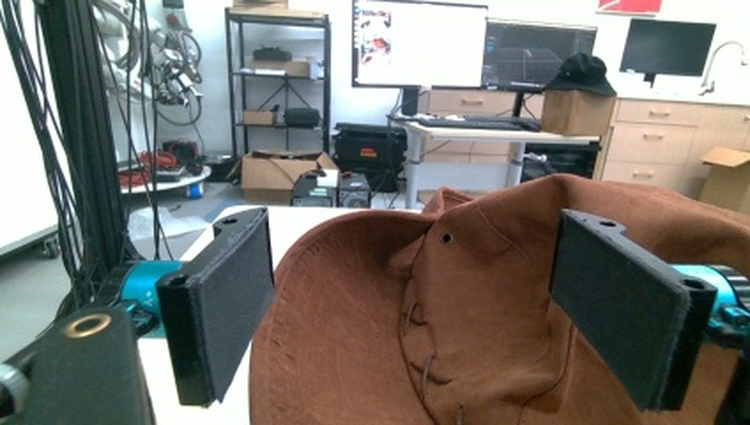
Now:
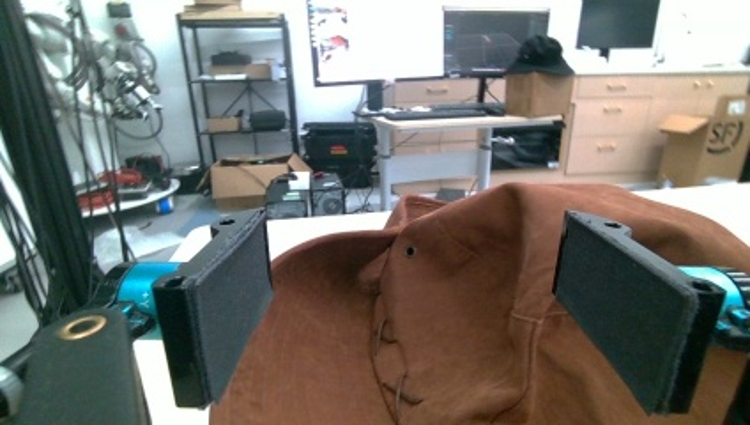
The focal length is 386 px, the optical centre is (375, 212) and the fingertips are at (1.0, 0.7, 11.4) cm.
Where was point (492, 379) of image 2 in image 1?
[526, 365]
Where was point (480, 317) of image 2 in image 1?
[515, 306]
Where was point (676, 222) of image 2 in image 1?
[736, 223]
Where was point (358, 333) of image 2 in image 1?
[387, 314]
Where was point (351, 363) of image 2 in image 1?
[379, 340]
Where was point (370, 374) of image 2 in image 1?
[397, 352]
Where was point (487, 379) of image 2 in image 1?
[520, 364]
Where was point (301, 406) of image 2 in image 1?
[332, 369]
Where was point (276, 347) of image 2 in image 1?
[312, 310]
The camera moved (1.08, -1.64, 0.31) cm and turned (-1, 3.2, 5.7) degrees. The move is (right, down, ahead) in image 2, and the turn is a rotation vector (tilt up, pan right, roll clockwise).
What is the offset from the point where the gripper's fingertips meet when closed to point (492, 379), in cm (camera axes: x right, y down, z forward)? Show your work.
Match in image 1: (526, 365)
Lens distortion: small
Without the rotation = (526, 365) rotated by (1, -3.2, -5.7) degrees = (514, 340)
Parallax in y = 340 − 379 = -39 px
Pixels from centre = 340 − 212 = 128 px
Depth = (focal length × move down − pixels from centre × move ahead) / parallax = (386 × (-1.64) − 128 × 0.31) / (-39) = (-633.04 − 39.68) / (-39) = -672.72 / (-39) = 17.2 cm
Right of the camera = (x − centre x) × depth / focal length = (492 − 375) × 17.2 / 386 = 5.2 cm
Down from the camera = (y − centre y) × depth / focal length = (379 − 212) × 17.2 / 386 = 7.4 cm
From the fingertips = (right, down, depth) − fingertips = (5.2, 7.4, 17.2) − (1.0, 0.7, 11.4) = (4.2, 6.7, 5.8) cm
Is that point where the fingertips would close? no
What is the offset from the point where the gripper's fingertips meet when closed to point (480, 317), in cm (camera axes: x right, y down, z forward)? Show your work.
Match in image 1: (515, 306)
Lens distortion: small
Without the rotation = (515, 306) rotated by (1, -3.2, -5.7) degrees = (499, 284)
Parallax in y = 284 − 317 = -33 px
Pixels from centre = 284 − 212 = 72 px
Depth = (focal length × move down − pixels from centre × move ahead) / parallax = (386 × (-1.64) − 72 × 0.31) / (-33) = (-633.04 − 22.32) / (-33) = -655.36 / (-33) = 19.9 cm
Right of the camera = (x − centre x) × depth / focal length = (480 − 375) × 19.9 / 386 = 5.4 cm
Down from the camera = (y − centre y) × depth / focal length = (317 − 212) × 19.9 / 386 = 5.4 cm
From the fingertips = (right, down, depth) − fingertips = (5.4, 5.4, 19.9) − (1.0, 0.7, 11.4) = (4.4, 4.7, 8.5) cm
Is that point where the fingertips would close? no
